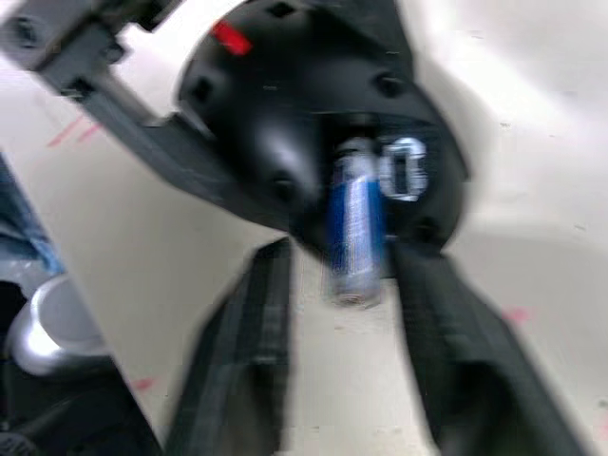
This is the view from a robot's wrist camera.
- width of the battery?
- 15 millimeters
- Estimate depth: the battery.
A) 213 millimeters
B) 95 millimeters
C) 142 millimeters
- B)
